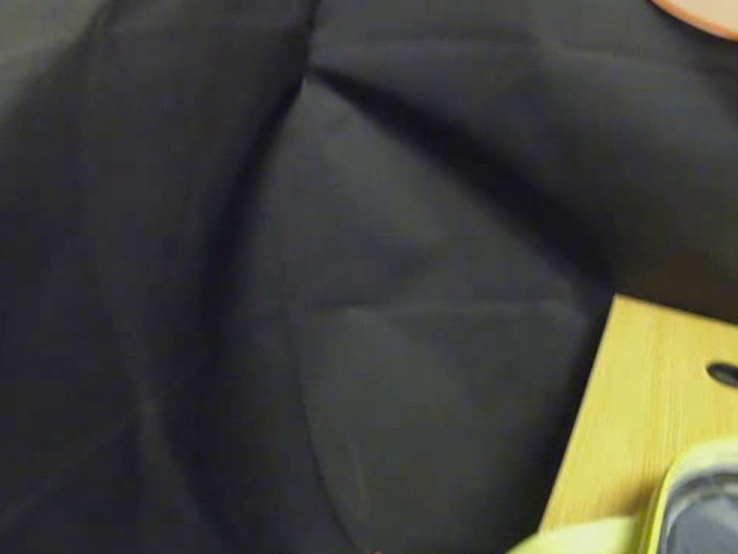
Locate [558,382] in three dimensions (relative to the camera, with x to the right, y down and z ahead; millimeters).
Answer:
(263, 164, 614)

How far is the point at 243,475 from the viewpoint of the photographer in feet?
2.032

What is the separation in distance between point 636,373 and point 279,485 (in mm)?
539

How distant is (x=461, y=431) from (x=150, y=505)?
17.71 inches

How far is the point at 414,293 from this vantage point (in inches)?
24.29

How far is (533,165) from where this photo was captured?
0.536 meters

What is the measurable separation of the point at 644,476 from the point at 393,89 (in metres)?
0.532

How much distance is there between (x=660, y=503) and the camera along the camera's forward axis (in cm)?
18.3

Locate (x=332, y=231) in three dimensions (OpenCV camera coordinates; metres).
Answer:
(-0.047, -0.064, 0.595)

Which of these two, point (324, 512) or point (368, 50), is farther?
point (324, 512)

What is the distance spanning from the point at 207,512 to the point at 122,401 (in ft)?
0.816

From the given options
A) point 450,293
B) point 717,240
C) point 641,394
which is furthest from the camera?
point 450,293

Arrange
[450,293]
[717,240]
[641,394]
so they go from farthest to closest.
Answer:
[450,293] → [717,240] → [641,394]

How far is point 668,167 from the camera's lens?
453 millimetres

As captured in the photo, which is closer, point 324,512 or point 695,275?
point 695,275

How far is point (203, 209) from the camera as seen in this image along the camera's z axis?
50.6 cm

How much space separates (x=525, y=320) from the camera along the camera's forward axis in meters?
0.609

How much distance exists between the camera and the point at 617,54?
42.1 centimetres

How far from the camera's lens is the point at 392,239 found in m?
0.603

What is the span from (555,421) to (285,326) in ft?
1.349

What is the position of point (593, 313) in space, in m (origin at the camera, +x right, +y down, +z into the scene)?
(0.299, 0.049, 0.593)

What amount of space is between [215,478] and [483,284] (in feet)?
1.535
